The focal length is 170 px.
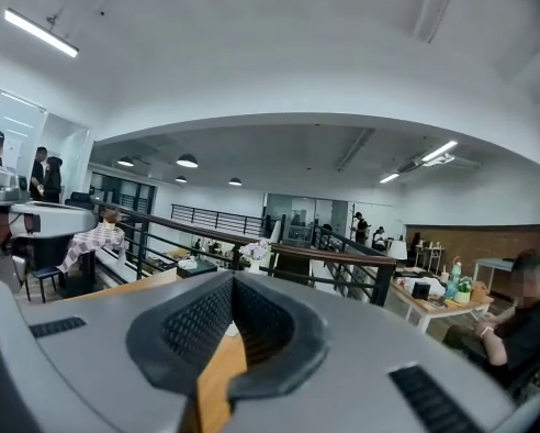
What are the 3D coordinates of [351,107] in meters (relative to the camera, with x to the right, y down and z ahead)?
(0.769, -0.931, 1.263)

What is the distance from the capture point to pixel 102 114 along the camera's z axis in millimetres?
1950

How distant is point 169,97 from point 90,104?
7.189ft

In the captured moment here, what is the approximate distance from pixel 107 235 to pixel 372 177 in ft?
24.988

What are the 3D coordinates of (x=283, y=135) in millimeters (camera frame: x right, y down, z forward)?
(455, -2295, 4484)

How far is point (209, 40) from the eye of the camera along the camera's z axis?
5.086 ft

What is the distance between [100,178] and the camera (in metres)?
4.531

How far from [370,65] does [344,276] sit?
3.009 metres

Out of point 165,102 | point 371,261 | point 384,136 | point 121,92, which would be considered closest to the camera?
point 371,261

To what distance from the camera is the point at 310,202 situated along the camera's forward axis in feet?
22.731

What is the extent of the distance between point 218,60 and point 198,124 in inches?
38.21

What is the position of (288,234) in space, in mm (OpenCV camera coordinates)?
(768, 767, 7154)

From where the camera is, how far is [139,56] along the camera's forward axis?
159.9 cm

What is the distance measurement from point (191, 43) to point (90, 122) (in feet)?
8.357

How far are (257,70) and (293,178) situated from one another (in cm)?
515.0

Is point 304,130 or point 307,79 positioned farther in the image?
point 304,130

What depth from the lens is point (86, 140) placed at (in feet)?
5.868

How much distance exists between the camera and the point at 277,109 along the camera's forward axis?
1.382m

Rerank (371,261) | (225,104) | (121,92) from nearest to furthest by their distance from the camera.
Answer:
1. (371,261)
2. (225,104)
3. (121,92)

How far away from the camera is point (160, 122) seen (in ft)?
5.418

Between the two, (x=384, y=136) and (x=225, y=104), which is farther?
(x=384, y=136)

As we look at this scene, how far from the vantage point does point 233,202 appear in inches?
273.60
